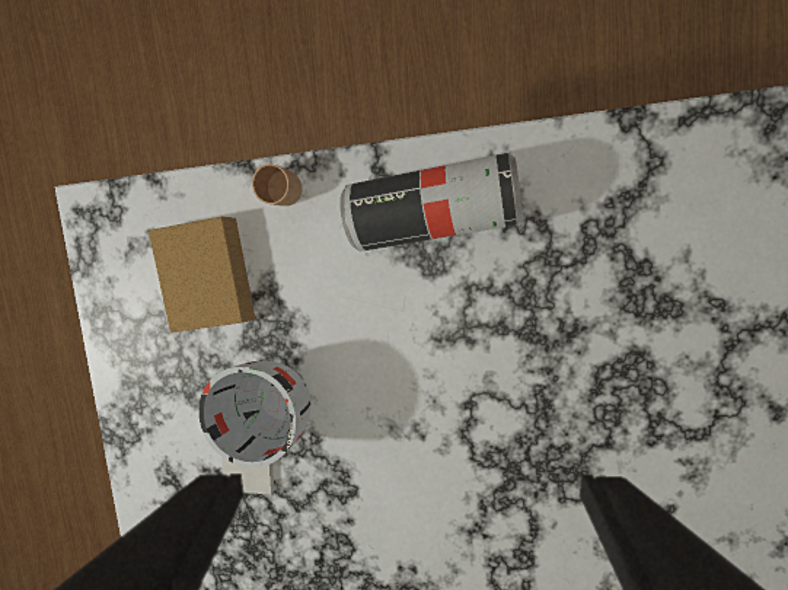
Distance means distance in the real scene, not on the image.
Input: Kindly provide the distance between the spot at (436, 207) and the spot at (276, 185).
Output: 15 centimetres
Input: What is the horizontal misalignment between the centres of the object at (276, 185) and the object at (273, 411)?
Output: 19 centimetres
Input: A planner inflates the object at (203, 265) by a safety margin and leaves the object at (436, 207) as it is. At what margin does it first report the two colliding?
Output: 11 centimetres
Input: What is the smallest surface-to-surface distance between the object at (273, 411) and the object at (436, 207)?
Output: 12 centimetres
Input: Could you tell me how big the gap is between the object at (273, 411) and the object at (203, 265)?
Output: 4 centimetres
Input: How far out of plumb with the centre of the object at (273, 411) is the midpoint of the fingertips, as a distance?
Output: 20 centimetres
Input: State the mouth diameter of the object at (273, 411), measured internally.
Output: 8 centimetres
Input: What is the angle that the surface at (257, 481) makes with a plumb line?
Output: 90 degrees
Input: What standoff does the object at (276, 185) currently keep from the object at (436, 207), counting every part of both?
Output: 5 centimetres
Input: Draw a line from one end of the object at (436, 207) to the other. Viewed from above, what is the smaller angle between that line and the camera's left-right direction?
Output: 9 degrees
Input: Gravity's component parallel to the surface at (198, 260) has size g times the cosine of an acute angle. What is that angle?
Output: 90 degrees
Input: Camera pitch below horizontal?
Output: 77 degrees
